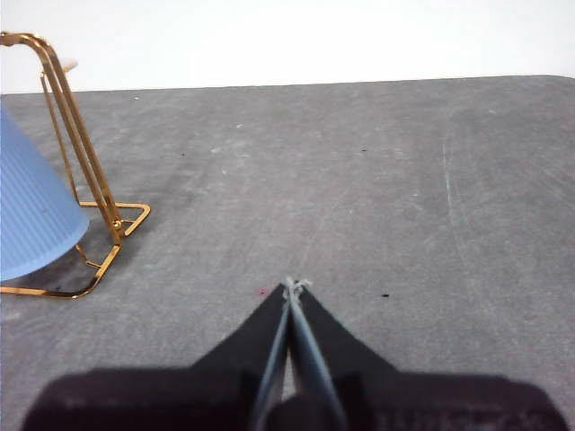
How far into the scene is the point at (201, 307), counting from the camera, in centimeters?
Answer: Roughly 28.6 centimeters.
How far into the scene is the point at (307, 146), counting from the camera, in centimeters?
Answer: Roughly 50.0 centimeters.
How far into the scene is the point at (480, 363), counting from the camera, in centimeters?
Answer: Roughly 24.0 centimeters.
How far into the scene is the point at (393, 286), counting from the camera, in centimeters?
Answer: Roughly 29.4 centimeters.
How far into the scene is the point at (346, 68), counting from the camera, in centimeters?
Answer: Roughly 70.8 centimeters.
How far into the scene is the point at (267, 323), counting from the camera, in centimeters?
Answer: Roughly 9.8 centimeters.
